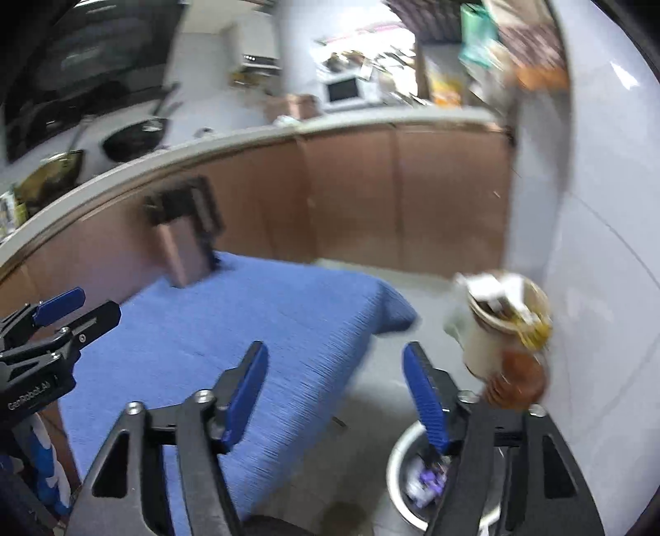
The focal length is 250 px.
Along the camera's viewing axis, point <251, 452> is 20.5 cm out.
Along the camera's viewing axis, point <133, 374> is 30.2 cm out.
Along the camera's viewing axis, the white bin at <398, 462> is 33.4 cm out.
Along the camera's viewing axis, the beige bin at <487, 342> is 60.3 cm out.
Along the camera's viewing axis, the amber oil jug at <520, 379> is 45.7 cm out.
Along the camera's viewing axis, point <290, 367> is 30.3 cm out.
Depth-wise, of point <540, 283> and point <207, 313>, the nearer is point <207, 313>.
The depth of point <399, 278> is 116.8 cm.
